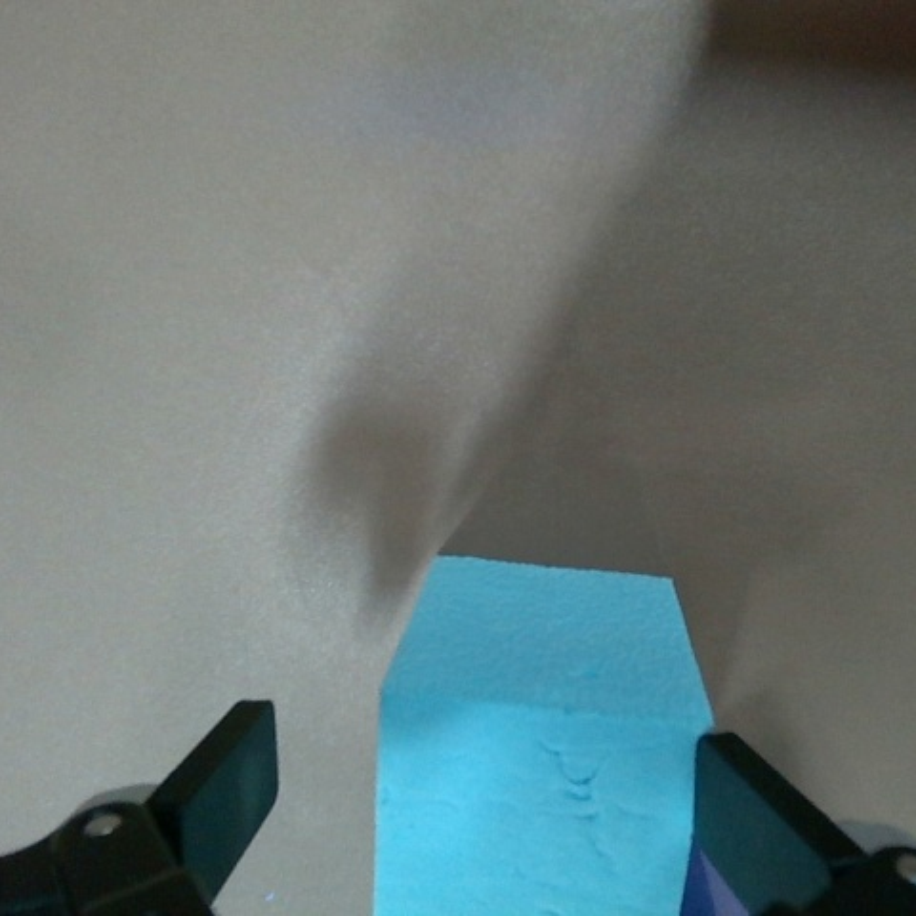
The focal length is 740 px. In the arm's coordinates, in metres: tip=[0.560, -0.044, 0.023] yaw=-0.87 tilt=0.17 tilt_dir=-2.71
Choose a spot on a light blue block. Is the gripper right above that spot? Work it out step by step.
Light blue block: at (544, 705)
Spot straight below the gripper: (493, 745)
Gap right in the image ≈ 0.014 m
Gap up in the image ≈ 0.030 m
Image right, in the arm's axes = (cos(yaw), sin(yaw)) = (cos(-0.87), sin(-0.87)) = (0.645, -0.764)
Image up, in the arm's axes = (-sin(yaw), cos(yaw)) = (0.764, 0.645)
Move = gap right * image right + gap up * image up = 0.014 * (0.645, -0.764) + 0.030 * (0.764, 0.645) = (0.032, 0.009) m
Target = tip + move = (0.560, -0.044) + (0.032, 0.009) = (0.592, -0.035) m
Distance to move = sqrt(0.032^2 + 0.009^2) = 0.033 m
Lined up (within 0.02 m)? 0.033 >= 0.02, so no
